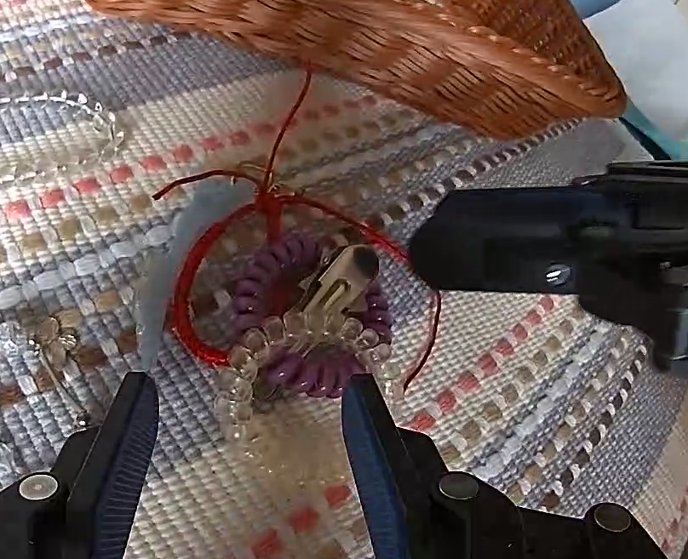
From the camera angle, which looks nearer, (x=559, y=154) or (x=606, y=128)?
(x=559, y=154)

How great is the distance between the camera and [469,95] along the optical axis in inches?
9.13

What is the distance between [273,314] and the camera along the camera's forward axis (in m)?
0.16

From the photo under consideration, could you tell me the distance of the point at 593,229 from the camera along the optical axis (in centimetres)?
11.4

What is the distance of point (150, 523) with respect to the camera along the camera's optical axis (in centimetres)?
11.6

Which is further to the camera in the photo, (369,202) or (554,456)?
(369,202)

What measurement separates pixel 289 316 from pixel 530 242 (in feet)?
0.22

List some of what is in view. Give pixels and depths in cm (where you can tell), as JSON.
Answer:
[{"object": "red cord bracelet", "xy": [197, 280]}, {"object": "wicker basket", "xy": [351, 25], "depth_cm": 19.8}, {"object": "purple coil hair tie", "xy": [316, 376]}, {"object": "silver clip", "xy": [342, 280], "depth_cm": 15.5}, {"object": "clear bead bracelet", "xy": [244, 399]}]

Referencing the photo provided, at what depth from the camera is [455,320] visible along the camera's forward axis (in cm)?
19.3

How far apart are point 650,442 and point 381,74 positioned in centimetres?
21.3

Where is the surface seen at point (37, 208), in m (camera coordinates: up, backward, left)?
(0.022, -0.145, 0.096)

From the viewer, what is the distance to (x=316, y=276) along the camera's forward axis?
15.8 cm

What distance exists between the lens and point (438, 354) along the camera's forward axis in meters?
0.18

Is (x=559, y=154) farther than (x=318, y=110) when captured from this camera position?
Yes

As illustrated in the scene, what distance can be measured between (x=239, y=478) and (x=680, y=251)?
122mm

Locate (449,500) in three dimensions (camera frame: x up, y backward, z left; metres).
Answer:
(-0.034, -0.075, -0.017)

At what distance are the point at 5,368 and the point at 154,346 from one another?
0.04 meters

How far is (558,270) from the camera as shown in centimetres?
11.8
